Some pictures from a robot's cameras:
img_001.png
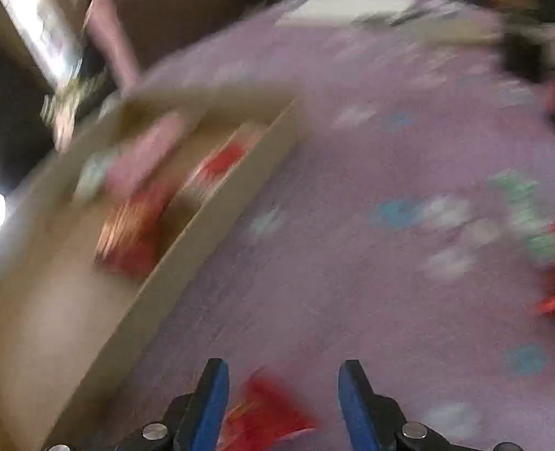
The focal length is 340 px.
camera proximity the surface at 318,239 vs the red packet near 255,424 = red packet near 255,424
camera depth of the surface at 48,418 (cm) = 14.0
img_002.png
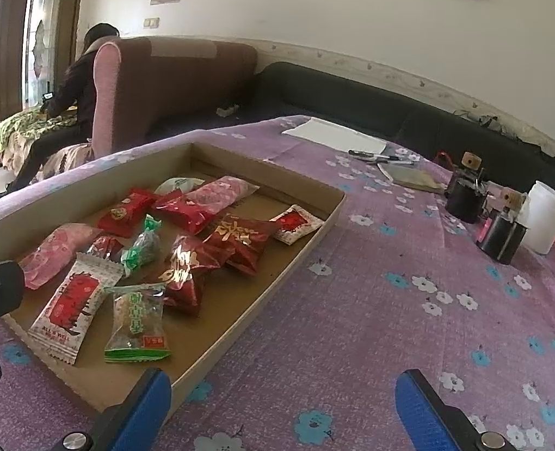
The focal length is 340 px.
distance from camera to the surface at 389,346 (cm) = 21.6
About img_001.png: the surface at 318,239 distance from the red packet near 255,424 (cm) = 10.1
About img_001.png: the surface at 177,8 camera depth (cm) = 114.5
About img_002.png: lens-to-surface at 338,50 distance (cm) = 168.6
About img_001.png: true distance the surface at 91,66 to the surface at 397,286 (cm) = 189.7
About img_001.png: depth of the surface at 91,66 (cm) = 145.2
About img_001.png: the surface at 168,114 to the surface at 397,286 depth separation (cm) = 15.0
